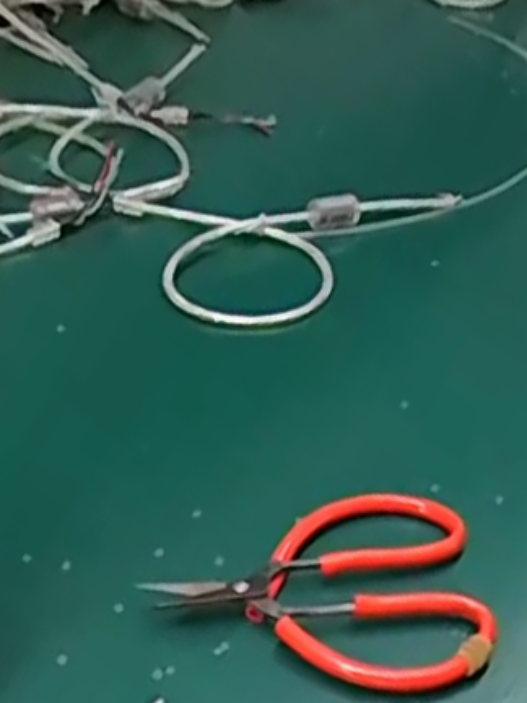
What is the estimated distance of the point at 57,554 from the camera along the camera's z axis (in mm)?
394

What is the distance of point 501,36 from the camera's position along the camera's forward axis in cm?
77.6

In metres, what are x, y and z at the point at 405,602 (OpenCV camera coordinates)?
(0.049, 0.087, 0.358)

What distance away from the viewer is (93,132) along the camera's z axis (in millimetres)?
653

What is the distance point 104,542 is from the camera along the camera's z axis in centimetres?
39.8

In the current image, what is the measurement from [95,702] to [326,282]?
0.25m

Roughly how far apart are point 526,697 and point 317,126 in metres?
0.59

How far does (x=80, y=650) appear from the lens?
1.167 ft

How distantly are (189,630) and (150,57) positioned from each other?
520 mm

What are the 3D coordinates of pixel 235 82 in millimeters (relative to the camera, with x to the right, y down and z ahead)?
(-21, -208, 857)

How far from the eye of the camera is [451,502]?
16.13 inches

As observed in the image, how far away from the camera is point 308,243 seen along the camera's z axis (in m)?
0.55

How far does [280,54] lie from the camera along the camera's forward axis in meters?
0.84

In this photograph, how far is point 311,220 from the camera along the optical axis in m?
0.57

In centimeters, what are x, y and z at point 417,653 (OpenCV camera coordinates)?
(5.3, 10.3, 35.4)

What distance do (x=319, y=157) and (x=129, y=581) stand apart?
0.53m
